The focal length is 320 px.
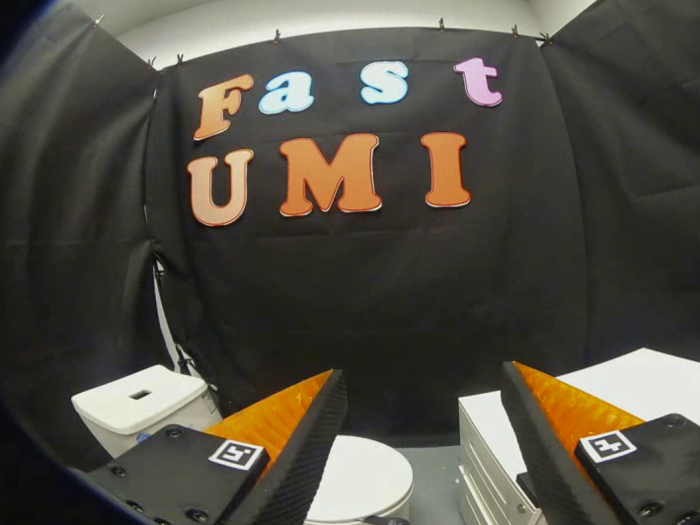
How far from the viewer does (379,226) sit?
1.149 meters

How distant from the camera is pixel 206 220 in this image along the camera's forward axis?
1.274 m

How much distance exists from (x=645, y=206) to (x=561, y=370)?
2.733 feet

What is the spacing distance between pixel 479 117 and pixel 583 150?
445mm

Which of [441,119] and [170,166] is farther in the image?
[170,166]

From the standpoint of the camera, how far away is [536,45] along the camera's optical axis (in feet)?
3.292

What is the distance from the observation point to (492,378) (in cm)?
114.7

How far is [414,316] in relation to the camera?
1157 mm

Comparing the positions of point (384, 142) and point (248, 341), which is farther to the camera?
point (248, 341)

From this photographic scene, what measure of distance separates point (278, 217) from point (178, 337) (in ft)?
2.930

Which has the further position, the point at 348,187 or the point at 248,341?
the point at 248,341

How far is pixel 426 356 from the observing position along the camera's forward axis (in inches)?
46.32

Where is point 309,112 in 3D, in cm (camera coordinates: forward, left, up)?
(116.7, 19.2, 67.4)

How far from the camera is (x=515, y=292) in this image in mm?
1083

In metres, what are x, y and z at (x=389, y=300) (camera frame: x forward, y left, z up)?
(1.160, -0.139, -0.159)

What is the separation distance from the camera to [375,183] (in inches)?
44.78

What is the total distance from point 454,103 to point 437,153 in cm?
27.1
